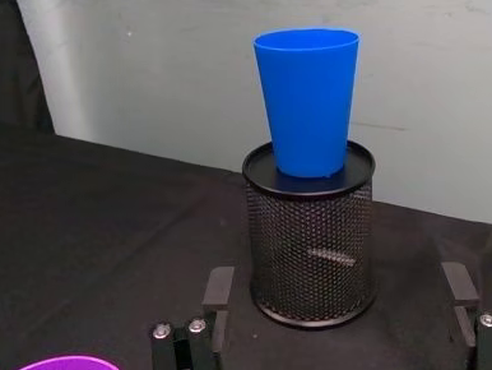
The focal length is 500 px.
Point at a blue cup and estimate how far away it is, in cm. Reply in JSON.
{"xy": [306, 64], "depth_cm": 27.1}
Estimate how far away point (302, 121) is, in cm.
28.8
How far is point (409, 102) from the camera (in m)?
0.732
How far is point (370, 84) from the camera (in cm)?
75.0
